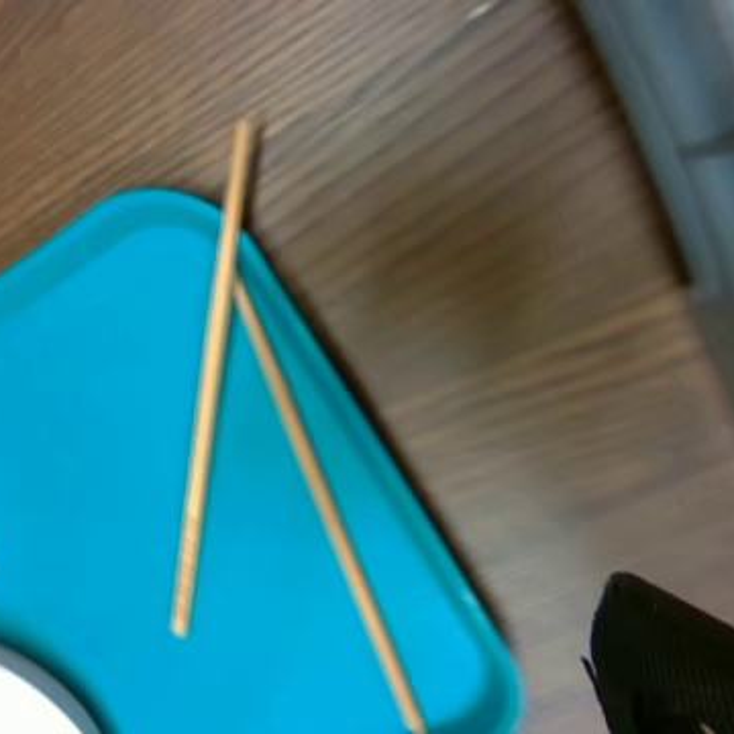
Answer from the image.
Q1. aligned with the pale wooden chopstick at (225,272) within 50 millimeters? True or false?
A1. true

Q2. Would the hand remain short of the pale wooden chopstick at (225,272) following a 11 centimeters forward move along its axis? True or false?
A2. true

